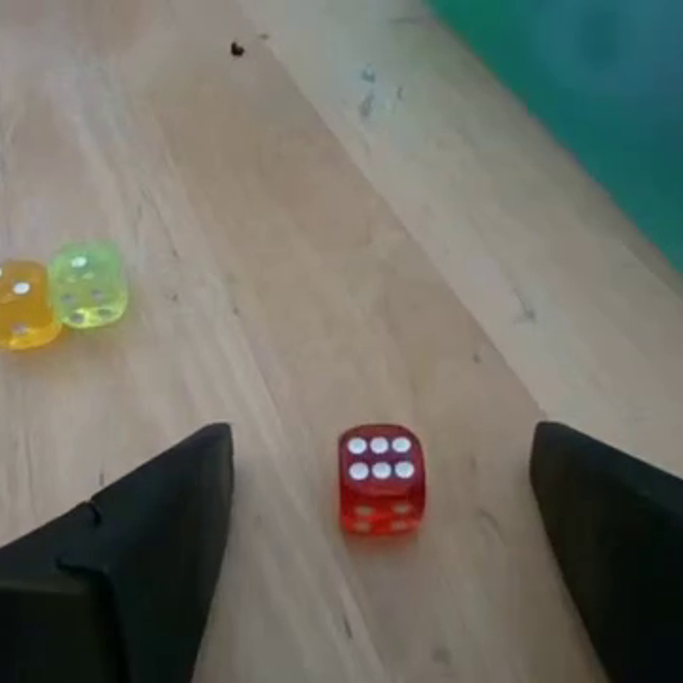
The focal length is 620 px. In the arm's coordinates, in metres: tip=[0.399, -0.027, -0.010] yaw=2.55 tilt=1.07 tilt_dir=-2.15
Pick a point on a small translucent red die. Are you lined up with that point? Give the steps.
Small translucent red die: at (380, 477)
Spot straight below the gripper: (380, 450)
Error right in the picture ~ -0.002 m
Error up in the picture ~ -0.011 m
Picture right, in the arm's axes = (cos(yaw), sin(yaw)) = (cos(2.55), sin(2.55)) = (-0.830, 0.558)
Picture up, in the arm's axes = (-sin(yaw), cos(yaw)) = (-0.558, -0.830)
Move = error right * picture right + error up * picture up = -0.002 * (-0.830, 0.558) + (-0.011) * (-0.558, -0.830) = (0.008, 0.008) m
Target = tip + move = (0.399, -0.027) + (0.008, 0.008) = (0.407, -0.019) m
Length of the move = sqrt(0.008**2 + 0.008**2) = 0.011 m
Lined up (within 0.02 m)? 0.011 < 0.02, so yes
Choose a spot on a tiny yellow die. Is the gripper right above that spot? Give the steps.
Tiny yellow die: at (18, 302)
Spot straight below the gripper: (380, 450)
Error right in the picture ~ -0.070 m
Error up in the picture ~ 0.027 m
Picture right, in the arm's axes = (cos(yaw), sin(yaw)) = (cos(2.55), sin(2.55)) = (-0.830, 0.558)
Picture up, in the arm's axes = (-sin(yaw), cos(yaw)) = (-0.558, -0.830)
Move = error right * picture right + error up * picture up = -0.070 * (-0.830, 0.558) + 0.027 * (-0.558, -0.830) = (0.043, -0.061) m
Target = tip + move = (0.399, -0.027) + (0.043, -0.061) = (0.442, -0.088) m
Length of the move = sqrt(0.043**2 + (-0.061)**2) = 0.075 m
Lined up (within 0.02 m)? 0.075 >= 0.02, so no
